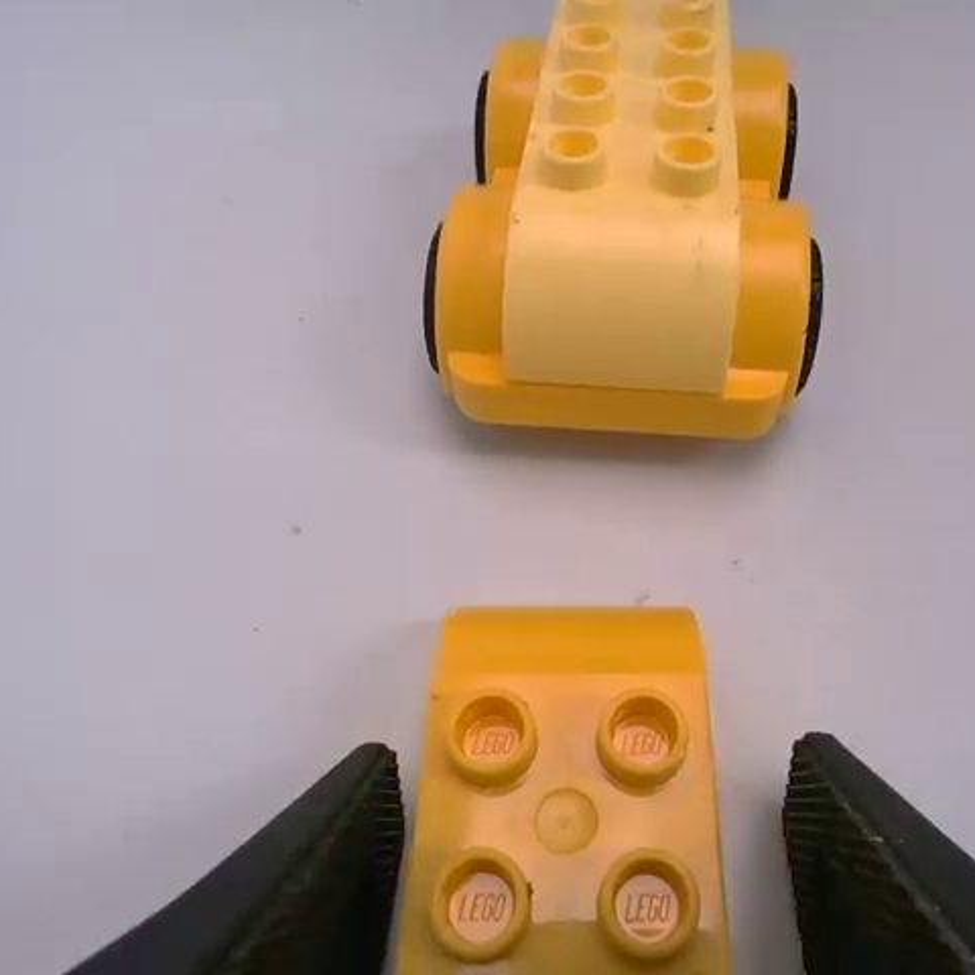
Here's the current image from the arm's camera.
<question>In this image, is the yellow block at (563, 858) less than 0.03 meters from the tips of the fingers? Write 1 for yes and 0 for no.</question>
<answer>1</answer>
